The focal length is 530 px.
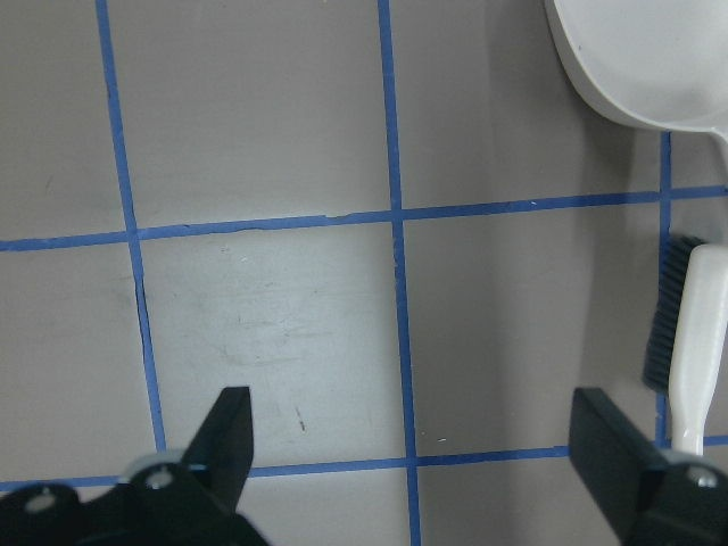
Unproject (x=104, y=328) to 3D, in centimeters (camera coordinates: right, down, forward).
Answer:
(-24.7, 5.2, 48.8)

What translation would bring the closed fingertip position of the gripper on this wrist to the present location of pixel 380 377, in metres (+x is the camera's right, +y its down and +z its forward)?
(-0.005, 0.060, 0.337)

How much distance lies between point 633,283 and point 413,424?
240 millimetres

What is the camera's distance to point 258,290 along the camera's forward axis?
483 mm

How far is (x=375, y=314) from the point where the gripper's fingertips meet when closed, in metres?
0.328

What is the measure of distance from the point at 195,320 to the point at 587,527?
42.7 cm

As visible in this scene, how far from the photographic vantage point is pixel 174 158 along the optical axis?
466mm

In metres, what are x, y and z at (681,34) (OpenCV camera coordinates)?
(0.262, -0.201, 0.450)

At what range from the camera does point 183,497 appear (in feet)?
0.308

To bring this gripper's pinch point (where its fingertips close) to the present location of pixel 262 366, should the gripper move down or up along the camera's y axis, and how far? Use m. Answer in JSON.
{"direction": "down", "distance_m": 0.050}

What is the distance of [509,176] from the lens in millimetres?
469

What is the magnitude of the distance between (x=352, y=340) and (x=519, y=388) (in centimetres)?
16.3

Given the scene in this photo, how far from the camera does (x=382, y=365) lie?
49.4 cm

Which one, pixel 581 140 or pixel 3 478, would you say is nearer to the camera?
pixel 581 140

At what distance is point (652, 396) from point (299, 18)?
46.6 cm

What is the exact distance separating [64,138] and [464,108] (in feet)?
1.146

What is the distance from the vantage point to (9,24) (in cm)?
44.9

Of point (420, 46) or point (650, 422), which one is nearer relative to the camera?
point (420, 46)

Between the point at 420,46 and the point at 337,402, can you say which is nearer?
the point at 420,46

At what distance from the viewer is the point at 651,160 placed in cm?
46.7

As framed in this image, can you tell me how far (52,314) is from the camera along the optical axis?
48.6 centimetres

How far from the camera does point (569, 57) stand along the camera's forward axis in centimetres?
43.4

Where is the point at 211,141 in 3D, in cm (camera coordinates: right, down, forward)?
(-14.2, -11.3, 46.4)

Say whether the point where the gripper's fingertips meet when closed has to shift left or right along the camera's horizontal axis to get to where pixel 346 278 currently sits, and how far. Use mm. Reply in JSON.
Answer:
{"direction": "left", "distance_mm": 36}

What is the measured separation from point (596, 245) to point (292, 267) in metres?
0.274
